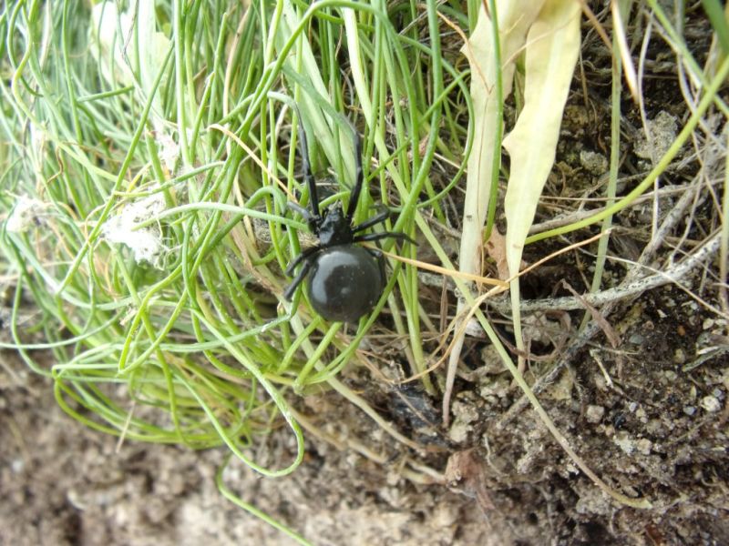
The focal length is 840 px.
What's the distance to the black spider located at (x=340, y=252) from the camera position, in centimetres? 11.8
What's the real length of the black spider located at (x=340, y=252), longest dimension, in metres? 0.029
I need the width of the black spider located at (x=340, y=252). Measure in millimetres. 17
